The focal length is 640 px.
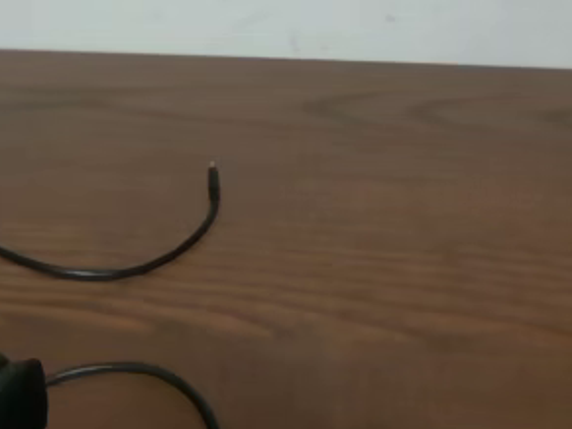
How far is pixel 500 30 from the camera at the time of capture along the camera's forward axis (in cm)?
56.7

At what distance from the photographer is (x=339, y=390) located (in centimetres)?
29.7

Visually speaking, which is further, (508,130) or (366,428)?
(508,130)

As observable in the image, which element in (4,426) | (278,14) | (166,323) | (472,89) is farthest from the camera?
(278,14)

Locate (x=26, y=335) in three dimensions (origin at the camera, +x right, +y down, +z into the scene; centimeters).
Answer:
(-12.7, 5.9, 33.2)

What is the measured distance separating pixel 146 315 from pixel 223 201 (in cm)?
10.5

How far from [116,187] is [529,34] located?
1.282ft

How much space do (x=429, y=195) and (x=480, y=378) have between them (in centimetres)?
15.0

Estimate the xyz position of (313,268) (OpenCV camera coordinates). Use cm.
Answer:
(1.6, 3.0, 36.6)

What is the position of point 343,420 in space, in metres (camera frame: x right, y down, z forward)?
(0.026, 0.089, 0.285)

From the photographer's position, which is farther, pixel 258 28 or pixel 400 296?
pixel 258 28

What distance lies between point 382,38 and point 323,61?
0.060 metres

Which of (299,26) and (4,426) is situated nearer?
(4,426)

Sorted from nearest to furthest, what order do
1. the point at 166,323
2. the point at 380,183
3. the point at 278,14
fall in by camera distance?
the point at 166,323 < the point at 380,183 < the point at 278,14

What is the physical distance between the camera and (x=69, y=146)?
48.2cm

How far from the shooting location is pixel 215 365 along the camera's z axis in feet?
1.028

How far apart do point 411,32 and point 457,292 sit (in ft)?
1.035

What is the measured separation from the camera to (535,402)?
288 mm

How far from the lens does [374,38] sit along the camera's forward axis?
23.10 inches

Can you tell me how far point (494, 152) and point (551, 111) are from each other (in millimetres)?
93

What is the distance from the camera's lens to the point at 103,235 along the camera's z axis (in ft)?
1.302

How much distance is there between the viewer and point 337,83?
563 millimetres

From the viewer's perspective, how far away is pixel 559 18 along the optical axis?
21.79 inches
